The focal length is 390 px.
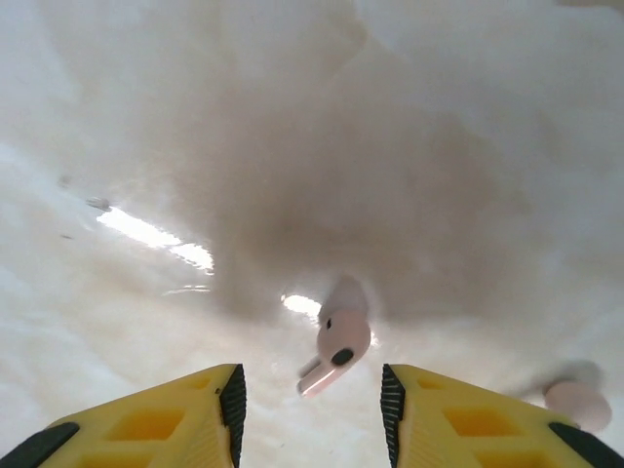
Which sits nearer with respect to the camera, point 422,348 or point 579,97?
point 579,97

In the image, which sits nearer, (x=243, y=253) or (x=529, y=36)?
(x=529, y=36)

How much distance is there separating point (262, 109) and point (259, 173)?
15mm

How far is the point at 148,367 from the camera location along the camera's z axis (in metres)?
0.116

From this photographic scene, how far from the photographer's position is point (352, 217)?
0.318 feet

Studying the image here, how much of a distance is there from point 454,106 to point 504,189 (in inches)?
0.95

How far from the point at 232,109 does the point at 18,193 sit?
0.199 ft

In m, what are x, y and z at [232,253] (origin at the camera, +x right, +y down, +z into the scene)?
(-0.021, 0.004, 0.102)

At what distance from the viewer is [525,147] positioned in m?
0.089

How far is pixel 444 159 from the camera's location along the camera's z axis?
0.091m

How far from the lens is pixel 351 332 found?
0.099 m

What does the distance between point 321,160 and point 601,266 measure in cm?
7.8

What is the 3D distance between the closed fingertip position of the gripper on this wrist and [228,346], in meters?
0.032

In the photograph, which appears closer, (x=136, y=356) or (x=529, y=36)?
(x=529, y=36)

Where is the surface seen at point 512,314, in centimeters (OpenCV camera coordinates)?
(5.5, 2.1, 10.5)

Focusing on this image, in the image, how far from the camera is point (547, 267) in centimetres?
10.0

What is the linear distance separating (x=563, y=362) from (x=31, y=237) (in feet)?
0.502

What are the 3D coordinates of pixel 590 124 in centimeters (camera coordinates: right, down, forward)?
(6.4, -2.6, 8.7)

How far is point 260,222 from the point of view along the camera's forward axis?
9.8 centimetres

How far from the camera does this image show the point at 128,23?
0.083 meters

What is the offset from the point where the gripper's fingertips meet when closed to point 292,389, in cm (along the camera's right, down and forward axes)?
(-0.7, 1.1, 2.4)

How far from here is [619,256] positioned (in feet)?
0.323

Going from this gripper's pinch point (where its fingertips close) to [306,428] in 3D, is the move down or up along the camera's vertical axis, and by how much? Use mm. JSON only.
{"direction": "down", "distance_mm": 26}

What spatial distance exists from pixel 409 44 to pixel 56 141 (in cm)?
8.6

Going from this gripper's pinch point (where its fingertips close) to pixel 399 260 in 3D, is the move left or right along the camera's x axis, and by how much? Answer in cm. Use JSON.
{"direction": "right", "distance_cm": 2.2}
